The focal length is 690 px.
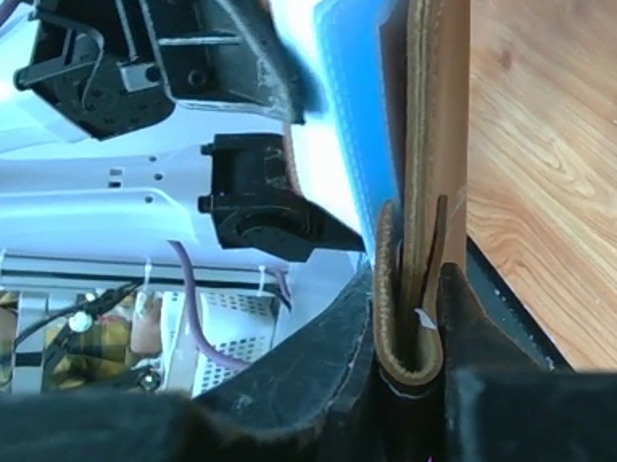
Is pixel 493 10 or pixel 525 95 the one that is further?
pixel 493 10

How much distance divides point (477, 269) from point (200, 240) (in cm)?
21.4

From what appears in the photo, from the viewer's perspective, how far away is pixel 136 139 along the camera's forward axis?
53.1cm

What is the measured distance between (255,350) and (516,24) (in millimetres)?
643

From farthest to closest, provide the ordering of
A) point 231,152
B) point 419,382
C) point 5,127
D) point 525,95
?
point 231,152 → point 5,127 → point 525,95 → point 419,382

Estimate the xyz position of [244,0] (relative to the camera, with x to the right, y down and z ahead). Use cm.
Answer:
(-1.9, -7.0, 21.2)

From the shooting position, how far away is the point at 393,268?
11.5 cm

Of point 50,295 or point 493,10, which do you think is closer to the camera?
point 493,10

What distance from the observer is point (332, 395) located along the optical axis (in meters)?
0.079

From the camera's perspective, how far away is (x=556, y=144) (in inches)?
14.01

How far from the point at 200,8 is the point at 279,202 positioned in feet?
0.892

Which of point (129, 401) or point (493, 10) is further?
point (493, 10)

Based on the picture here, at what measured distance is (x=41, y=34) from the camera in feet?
1.273

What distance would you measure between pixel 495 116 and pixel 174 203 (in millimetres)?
236

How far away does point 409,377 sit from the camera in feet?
0.284

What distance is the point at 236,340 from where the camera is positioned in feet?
3.113

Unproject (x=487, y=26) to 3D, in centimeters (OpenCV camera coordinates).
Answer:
(12.0, -13.8, 44.7)

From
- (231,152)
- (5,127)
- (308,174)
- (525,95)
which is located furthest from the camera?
(231,152)

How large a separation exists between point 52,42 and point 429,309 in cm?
33.3

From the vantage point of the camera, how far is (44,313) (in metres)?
0.895

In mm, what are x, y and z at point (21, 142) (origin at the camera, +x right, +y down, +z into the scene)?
(-161, -52, 432)

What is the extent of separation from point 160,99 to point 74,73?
1.66 inches

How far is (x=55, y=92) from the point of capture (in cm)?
38.9
